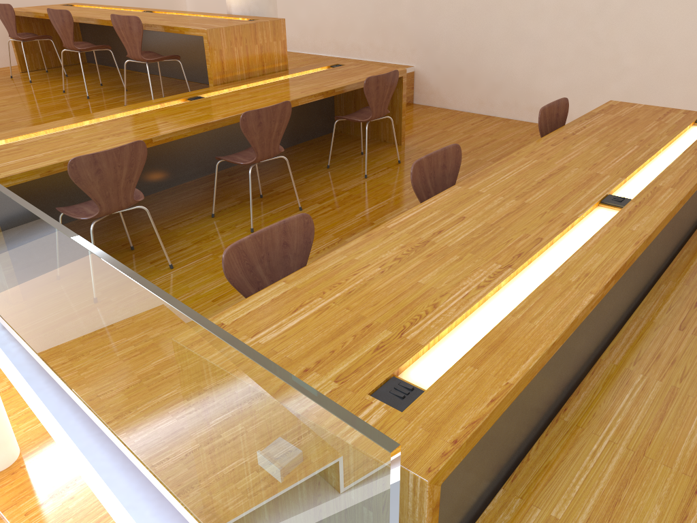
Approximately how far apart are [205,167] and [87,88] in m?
1.89

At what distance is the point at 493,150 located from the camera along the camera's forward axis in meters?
4.80

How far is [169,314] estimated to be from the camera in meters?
1.38

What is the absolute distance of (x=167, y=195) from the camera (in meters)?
4.09

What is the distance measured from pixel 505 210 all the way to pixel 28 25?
19.4ft

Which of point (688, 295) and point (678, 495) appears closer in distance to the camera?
point (678, 495)

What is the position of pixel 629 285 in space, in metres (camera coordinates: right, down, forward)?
(0.96, 0.08, 2.05)

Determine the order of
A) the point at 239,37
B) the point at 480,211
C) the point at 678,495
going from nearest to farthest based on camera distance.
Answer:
the point at 678,495 < the point at 480,211 < the point at 239,37

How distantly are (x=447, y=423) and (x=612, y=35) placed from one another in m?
4.61

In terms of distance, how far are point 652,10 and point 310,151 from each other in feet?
9.27

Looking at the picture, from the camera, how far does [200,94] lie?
160 inches

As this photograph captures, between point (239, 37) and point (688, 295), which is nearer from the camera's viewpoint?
point (688, 295)

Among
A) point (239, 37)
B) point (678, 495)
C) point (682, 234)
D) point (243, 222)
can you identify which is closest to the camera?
point (678, 495)

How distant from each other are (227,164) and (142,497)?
2.86 meters

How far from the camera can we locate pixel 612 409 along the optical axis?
172 centimetres

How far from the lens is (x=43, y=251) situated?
75.3 inches

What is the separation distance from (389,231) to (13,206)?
4.07 feet

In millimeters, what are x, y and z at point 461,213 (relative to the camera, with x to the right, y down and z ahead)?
(412, -174, 2195)

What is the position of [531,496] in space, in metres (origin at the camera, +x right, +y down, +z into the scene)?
(0.44, 0.57, 1.45)

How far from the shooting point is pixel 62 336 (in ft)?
6.94

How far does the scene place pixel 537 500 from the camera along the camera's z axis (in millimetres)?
1442

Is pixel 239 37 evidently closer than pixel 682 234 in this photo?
No

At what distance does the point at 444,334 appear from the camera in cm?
155
